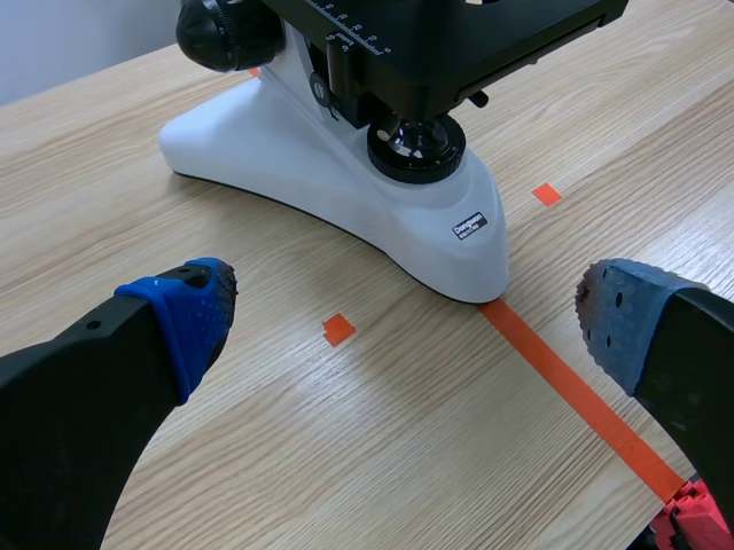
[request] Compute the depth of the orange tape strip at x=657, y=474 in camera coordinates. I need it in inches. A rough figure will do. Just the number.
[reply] 10
